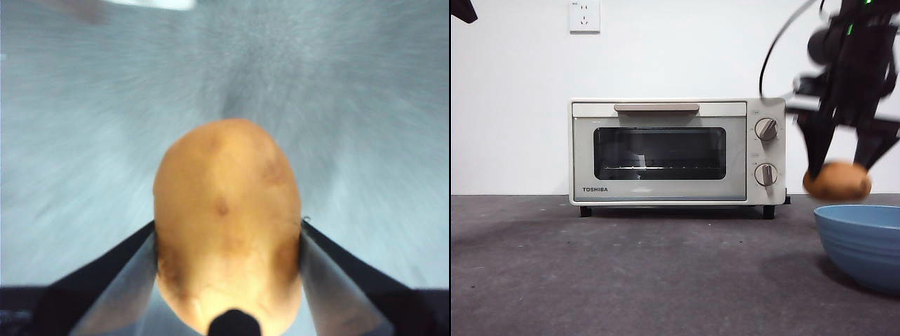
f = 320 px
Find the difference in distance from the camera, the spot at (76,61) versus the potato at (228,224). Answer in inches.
Compared with the potato at (228,224), the spot at (76,61) is farther from the lens by 3.6 inches.
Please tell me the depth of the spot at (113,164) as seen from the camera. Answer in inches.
The camera's distance to the spot at (113,164) comes out to 7.9 inches.
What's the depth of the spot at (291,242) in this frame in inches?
Along the camera's viewing axis, the spot at (291,242) is 4.3 inches out.
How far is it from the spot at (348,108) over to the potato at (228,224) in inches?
The distance separating the spot at (348,108) and the potato at (228,224) is roughly 4.7 inches.
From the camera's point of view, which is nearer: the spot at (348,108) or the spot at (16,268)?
Of the spot at (348,108) and the spot at (16,268), the shallower in depth is the spot at (348,108).
